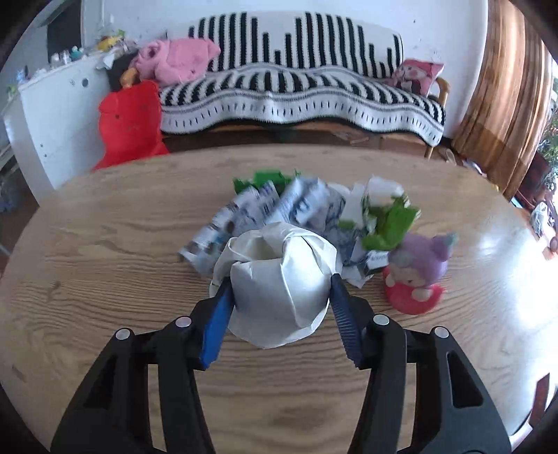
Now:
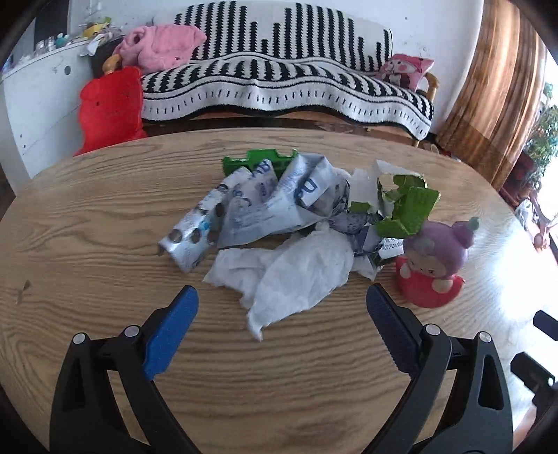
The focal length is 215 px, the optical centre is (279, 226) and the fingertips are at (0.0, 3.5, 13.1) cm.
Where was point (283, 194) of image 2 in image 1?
[280, 214]
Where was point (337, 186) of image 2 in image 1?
[331, 204]
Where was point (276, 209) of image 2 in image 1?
[273, 226]
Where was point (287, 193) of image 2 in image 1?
[283, 213]
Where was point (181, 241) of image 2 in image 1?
[198, 251]
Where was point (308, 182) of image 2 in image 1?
[302, 202]
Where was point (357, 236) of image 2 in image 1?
[346, 248]
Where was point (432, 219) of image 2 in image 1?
[425, 231]
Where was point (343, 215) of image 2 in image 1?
[334, 231]
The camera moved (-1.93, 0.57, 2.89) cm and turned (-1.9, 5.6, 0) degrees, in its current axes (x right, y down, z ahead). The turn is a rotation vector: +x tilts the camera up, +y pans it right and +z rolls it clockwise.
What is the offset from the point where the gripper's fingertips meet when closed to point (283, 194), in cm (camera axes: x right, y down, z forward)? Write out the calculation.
Same point in image 1: (280, 214)
Lens distortion: small
Corrected for the turn = (280, 214) rotated by (1.9, -5.6, 0) degrees = (259, 207)
Disparity in x = 259 - 283 = -24 px
Pixels from centre = 259 - 279 = -20 px
Depth = (focal length * move right - pixels from centre * move ahead) / disparity = (215 * (-1.93) - (-20) * 2.89) / (-24) = (-414.95 - (-57.8)) / (-24) = -357.15 / (-24) = 14.9 cm
Right of the camera = (x - centre x) * depth / focal length = (283 - 279) * 14.9 / 215 = 0.3 cm
Down from the camera = (y - centre y) * depth / focal length = (194 - 226) * 14.9 / 215 = -2.2 cm
Offset = (right, down, depth) - fingertips = (0.3, -2.2, 14.9) - (0.0, 3.5, 13.1) = (0.3, -5.7, 1.8) cm
Between the fingers? no
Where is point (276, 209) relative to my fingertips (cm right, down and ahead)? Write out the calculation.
Same point in image 1: (273, 226)
Lens distortion: small
Corrected for the turn = (273, 226) rotated by (1.9, -5.6, 0) degrees = (252, 219)
Disparity in x = 252 - 276 = -24 px
Pixels from centre = 252 - 279 = -27 px
Depth = (focal length * move right - pixels from centre * move ahead) / disparity = (215 * (-1.93) - (-27) * 2.89) / (-24) = (-414.95 - (-78.03)) / (-24) = -336.92 / (-24) = 14.0 cm
Right of the camera = (x - centre x) * depth / focal length = (276 - 279) * 14.0 / 215 = -0.2 cm
Down from the camera = (y - centre y) * depth / focal length = (209 - 226) * 14.0 / 215 = -1.1 cm
Offset = (right, down, depth) - fingertips = (-0.2, -1.1, 14.0) - (0.0, 3.5, 13.1) = (-0.2, -4.6, 0.9) cm
Between the fingers? no
